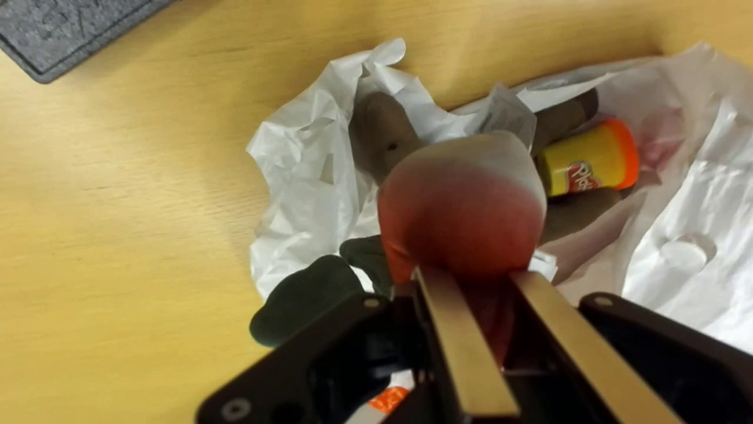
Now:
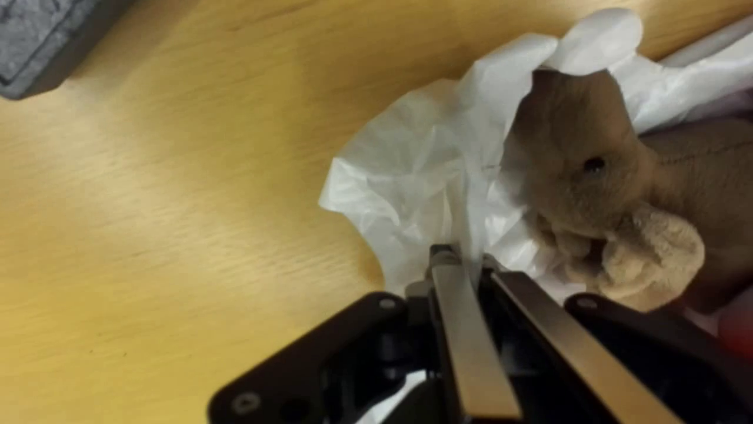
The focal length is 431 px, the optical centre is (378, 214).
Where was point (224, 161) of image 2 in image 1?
[175, 134]
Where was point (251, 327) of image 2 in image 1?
[181, 249]
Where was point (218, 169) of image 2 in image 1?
[170, 139]
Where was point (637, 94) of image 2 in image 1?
[434, 133]
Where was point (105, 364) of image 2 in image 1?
[62, 265]
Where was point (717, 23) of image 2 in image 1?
[482, 99]
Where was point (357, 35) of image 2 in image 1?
[272, 72]
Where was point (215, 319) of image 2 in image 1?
[154, 240]
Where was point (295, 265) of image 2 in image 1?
[217, 208]
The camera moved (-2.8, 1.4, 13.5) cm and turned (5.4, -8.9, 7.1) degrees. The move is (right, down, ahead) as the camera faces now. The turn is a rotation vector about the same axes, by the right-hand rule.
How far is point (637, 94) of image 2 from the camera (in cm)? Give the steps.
Same point in image 1: (434, 133)
Lens distortion: small
Without the rotation = (434, 133) rotated by (-5.4, 8.9, -7.1) degrees = (494, 162)
Parallax in x = 494 - 637 = -143 px
Pixels from centre = 494 - 378 = 116 px
Depth = (focal length * move right - pixels from centre * move ahead) / parallax = (431 * (-2.8) - 116 * 13.5) / (-143) = (-1206.8 - 1566) / (-143) = -2772.8 / (-143) = 19.4 cm
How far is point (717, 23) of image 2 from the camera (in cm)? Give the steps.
Same point in image 1: (482, 99)
Lens distortion: small
Without the rotation = (482, 99) rotated by (-5.4, 8.9, -7.1) degrees = (540, 121)
Parallax in x = 540 - 717 = -177 px
Pixels from centre = 540 - 378 = 162 px
Depth = (focal length * move right - pixels from centre * move ahead) / parallax = (431 * (-2.8) - 162 * 13.5) / (-177) = (-1206.8 - 2187) / (-177) = -3393.8 / (-177) = 19.2 cm
